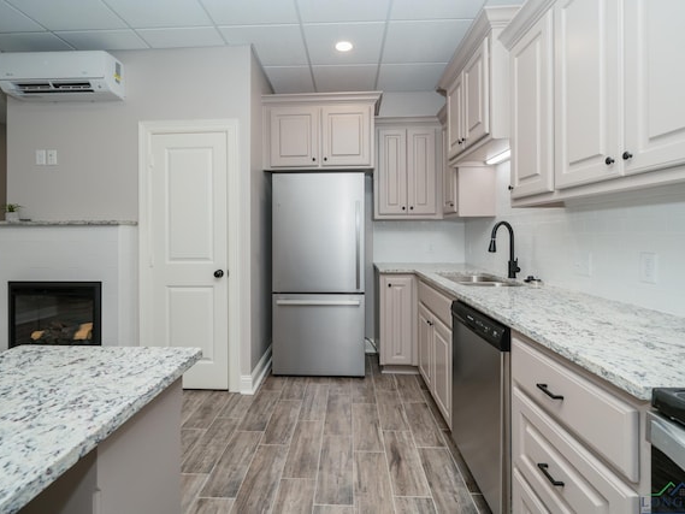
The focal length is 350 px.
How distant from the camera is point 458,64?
2.51 meters

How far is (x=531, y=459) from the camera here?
1186mm

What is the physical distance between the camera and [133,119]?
276 centimetres

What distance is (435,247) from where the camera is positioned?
3653 millimetres

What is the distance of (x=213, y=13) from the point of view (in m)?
2.28

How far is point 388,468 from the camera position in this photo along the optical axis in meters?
1.83

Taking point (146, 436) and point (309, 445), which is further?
point (309, 445)

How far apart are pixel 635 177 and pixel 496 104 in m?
1.03

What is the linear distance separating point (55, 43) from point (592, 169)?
3.64 metres

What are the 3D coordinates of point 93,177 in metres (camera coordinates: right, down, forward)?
(-2.03, -0.65, 2.79)

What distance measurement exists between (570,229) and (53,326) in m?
3.78

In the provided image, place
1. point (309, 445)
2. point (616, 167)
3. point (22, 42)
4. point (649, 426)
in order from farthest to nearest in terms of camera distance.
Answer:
point (22, 42) > point (309, 445) > point (616, 167) > point (649, 426)

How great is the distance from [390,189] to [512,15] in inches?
65.0

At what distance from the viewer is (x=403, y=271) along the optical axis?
119 inches

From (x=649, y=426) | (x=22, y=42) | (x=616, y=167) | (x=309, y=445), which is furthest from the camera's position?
(x=22, y=42)

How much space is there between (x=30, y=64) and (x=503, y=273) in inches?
154

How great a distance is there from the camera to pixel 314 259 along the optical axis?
9.84 feet

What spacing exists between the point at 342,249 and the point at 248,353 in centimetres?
114

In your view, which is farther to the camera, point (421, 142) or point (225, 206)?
point (421, 142)

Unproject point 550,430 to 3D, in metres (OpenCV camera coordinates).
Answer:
(0.64, 0.53, 1.07)

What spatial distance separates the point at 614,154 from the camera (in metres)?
1.24

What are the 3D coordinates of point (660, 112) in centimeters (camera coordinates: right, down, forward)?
(96, -44, 106)

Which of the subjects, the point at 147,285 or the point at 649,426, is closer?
the point at 649,426
